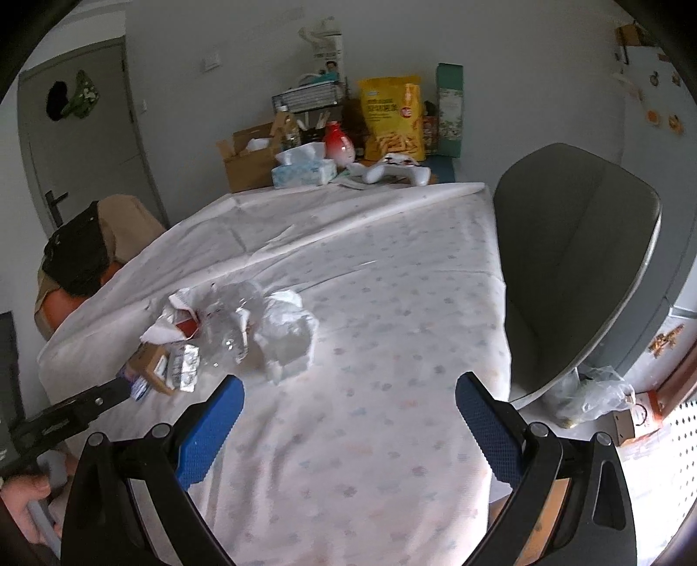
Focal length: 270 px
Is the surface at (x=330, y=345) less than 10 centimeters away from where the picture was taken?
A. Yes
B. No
B.

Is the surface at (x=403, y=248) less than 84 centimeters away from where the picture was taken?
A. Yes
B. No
A.

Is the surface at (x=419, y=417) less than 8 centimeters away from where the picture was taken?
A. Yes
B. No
B.

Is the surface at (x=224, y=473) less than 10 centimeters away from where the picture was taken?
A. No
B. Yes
A.

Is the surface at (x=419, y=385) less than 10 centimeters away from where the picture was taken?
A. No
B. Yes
A.

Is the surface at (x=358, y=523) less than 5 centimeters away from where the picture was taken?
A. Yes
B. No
B.

